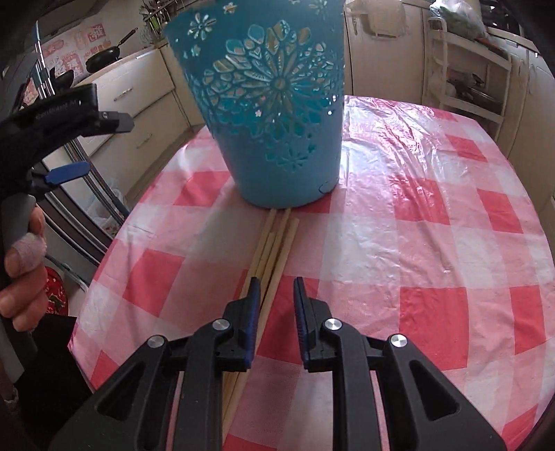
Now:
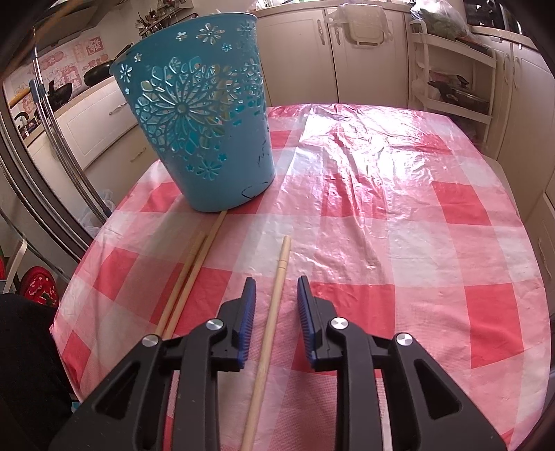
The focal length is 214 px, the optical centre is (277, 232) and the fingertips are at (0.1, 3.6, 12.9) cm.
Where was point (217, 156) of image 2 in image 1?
[306, 146]
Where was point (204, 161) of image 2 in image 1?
[290, 151]
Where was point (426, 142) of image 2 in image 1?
[465, 148]
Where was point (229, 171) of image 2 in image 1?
[311, 163]
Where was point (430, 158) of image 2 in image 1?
[471, 164]
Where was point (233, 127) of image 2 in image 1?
[328, 116]
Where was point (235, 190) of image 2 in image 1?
[311, 186]
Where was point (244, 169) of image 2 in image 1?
[324, 164]
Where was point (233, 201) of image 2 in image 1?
[306, 197]
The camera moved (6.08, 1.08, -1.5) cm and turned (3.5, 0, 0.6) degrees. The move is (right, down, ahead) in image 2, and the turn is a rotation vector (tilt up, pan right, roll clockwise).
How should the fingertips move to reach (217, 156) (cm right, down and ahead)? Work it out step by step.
Same point in image 1: (306, 146)
Lens distortion: small
Corrected for the turn = (306, 146) rotated by (-3.5, 0, -0.6) degrees = (305, 161)
Shift in x = 305 - 217 = 88 px
Pixels from centre = 305 - 277 = 28 px
Depth = (focal length * move right - pixels from centre * move ahead) / shift = (214 * 6.08 - 28 * (-1.5)) / 88 = (1301.12 - (-42)) / 88 = 1343.12 / 88 = 15.3 cm
Right of the camera: about -4.6 cm
Down from the camera: about -5.8 cm
From the fingertips = (right, down, depth) - fingertips = (-4.6, -5.8, 15.3) - (0.1, 3.6, 12.9) = (-4.7, -9.4, 2.4) cm
If I closed now, would that point be between the fingertips? no
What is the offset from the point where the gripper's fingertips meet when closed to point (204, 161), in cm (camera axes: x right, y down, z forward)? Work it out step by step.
Same point in image 1: (290, 151)
Lens distortion: small
Corrected for the turn = (290, 151) rotated by (-3.5, 0, -0.6) degrees = (289, 165)
Shift in x = 289 - 204 = 85 px
Pixels from centre = 289 - 277 = 12 px
Depth = (focal length * move right - pixels from centre * move ahead) / shift = (214 * 6.08 - 12 * (-1.5)) / 85 = (1301.12 - (-18)) / 85 = 1319.12 / 85 = 15.5 cm
Right of the camera: about -5.7 cm
Down from the camera: about -5.5 cm
From the fingertips = (right, down, depth) - fingertips = (-5.7, -5.5, 15.5) - (0.1, 3.6, 12.9) = (-5.8, -9.1, 2.6) cm
If I closed now, would that point be between the fingertips? no
